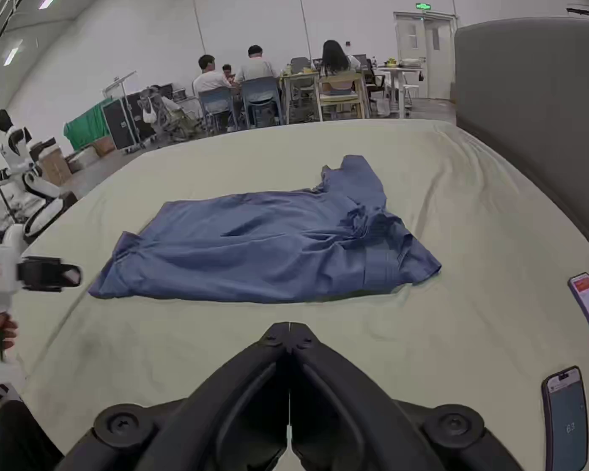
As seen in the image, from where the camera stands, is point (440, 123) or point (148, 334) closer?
point (148, 334)

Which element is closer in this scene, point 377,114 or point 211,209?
point 211,209

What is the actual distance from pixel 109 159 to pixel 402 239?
6990 mm

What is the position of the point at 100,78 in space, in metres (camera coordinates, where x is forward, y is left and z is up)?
(4.934, 6.271, 5.048)

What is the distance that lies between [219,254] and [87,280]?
376 millimetres

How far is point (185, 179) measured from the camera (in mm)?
807

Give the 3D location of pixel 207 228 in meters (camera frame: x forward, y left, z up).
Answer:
(0.497, 0.187, 0.013)

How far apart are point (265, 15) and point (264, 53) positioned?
974mm

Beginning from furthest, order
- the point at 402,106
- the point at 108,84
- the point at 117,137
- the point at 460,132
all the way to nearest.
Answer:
1. the point at 108,84
2. the point at 117,137
3. the point at 402,106
4. the point at 460,132

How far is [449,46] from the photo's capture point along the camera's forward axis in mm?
3764

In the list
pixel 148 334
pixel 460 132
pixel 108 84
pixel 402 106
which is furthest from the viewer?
pixel 108 84

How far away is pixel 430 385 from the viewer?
0.213 m

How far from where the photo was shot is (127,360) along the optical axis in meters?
0.275

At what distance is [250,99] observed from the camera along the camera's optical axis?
109.31 inches

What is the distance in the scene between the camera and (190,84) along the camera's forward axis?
5182 mm

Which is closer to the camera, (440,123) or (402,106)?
(440,123)

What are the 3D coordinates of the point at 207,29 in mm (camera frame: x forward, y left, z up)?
(4221, 2118, 5051)

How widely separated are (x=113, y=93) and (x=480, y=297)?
9108 mm

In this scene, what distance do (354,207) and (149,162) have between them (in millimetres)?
1227

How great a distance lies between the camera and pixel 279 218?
48.6 cm

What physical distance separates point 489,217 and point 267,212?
0.487m

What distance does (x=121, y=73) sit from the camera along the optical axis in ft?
16.078

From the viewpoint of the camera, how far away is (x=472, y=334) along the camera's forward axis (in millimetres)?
244
